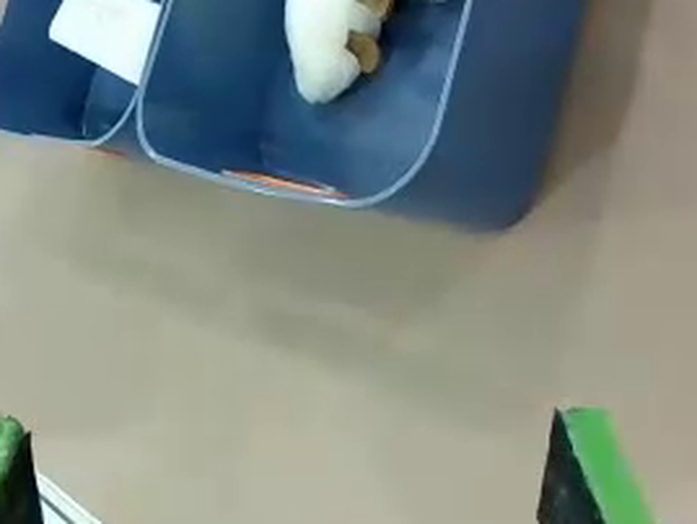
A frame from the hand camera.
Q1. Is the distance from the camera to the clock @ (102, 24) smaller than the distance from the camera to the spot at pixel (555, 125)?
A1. Nope

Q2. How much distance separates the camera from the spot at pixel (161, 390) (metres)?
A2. 0.570 metres

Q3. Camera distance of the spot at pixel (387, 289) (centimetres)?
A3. 47.3 centimetres

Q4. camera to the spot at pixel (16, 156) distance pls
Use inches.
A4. 29.3 inches

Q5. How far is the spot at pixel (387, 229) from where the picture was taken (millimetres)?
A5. 480 millimetres

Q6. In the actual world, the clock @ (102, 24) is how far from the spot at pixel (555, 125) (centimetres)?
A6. 28.1 centimetres

